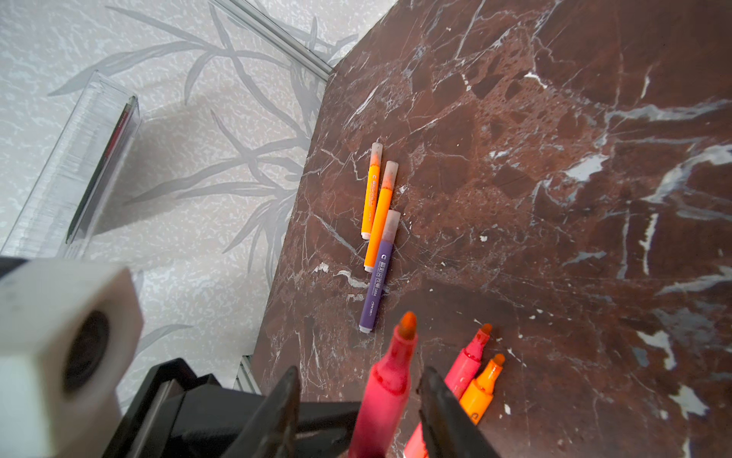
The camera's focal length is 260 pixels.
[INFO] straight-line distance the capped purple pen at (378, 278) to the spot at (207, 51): 24.6 inches
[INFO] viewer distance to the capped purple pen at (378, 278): 11.4 inches
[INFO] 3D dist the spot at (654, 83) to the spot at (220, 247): 26.4 inches
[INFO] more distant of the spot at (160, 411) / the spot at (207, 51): The spot at (207, 51)
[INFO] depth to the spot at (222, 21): 23.2 inches
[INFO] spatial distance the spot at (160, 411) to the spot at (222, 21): 29.3 inches
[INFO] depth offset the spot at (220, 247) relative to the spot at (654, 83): 17.3 inches
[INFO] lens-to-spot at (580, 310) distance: 6.1 inches
